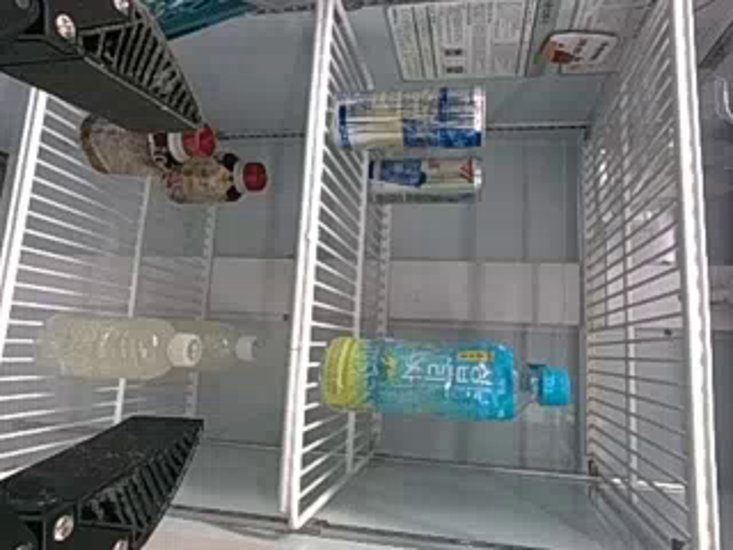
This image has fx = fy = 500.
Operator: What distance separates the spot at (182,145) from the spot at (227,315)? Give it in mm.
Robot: About 320mm apart.
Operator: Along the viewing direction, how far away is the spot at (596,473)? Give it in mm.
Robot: Close to 600mm.
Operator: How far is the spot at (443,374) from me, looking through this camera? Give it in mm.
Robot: Maybe 407mm.
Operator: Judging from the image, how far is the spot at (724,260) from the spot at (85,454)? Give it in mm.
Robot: I'd say 743mm.
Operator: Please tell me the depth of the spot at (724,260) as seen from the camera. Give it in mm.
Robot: It's roughly 634mm from the lens.
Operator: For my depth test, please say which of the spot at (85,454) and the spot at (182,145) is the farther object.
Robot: The spot at (182,145) sits farther back.
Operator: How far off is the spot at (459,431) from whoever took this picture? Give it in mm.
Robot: Around 700mm.
